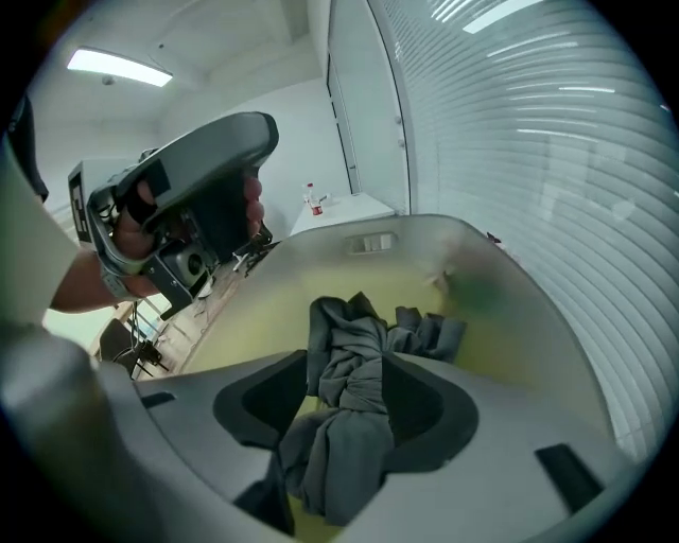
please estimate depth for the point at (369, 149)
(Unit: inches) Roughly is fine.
Depth: 36 in.
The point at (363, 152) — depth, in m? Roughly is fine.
About 1.08 m from the camera.
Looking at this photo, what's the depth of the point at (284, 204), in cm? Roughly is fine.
I'd say 244 cm.
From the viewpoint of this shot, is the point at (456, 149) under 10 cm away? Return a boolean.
False
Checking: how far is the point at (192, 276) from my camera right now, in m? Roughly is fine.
Its depth is about 0.11 m.
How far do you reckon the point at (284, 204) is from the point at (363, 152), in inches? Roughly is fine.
My estimate is 69 in.
